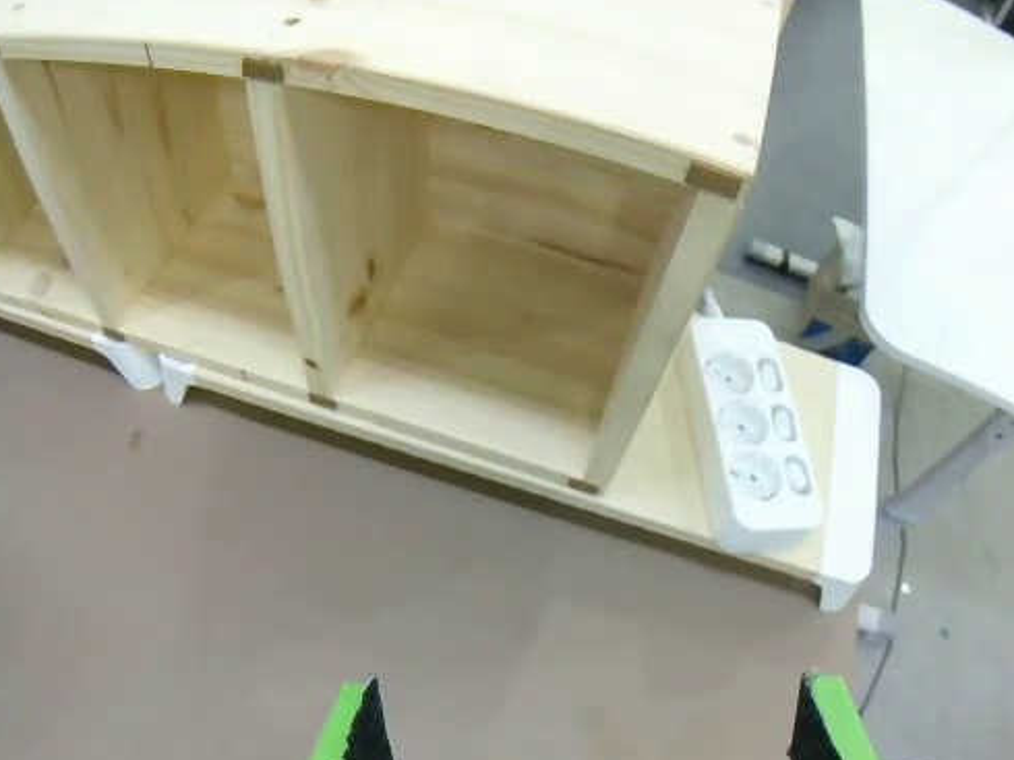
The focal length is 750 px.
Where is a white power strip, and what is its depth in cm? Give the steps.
Position in the image: (758, 473)
Edges: (693, 442), (799, 420)
Size in the image = √((799 - 693)² + (442 - 420)²) = 108 px
True size ≈ 7.9 cm
Distance = focal length × true size / size in the image = 750 × 7.9 / 108 = 54.9 cm
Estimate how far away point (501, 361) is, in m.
0.527
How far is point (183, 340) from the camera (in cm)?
49.7
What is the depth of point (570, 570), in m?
0.542
